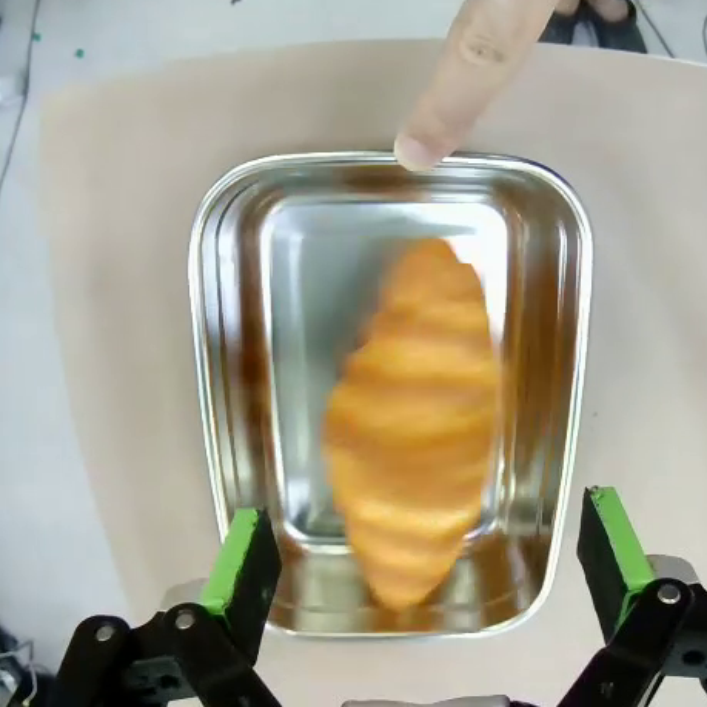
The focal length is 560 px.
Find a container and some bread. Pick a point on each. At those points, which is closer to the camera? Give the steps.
Container: pixel (298, 233), depth ~ 22.1 cm
Bread: pixel (415, 398), depth ~ 17.4 cm
Comparison: 17.4 < 22.1
Closer to the camera: bread
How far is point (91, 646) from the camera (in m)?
0.084
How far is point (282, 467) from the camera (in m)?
0.248
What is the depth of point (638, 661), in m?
0.074
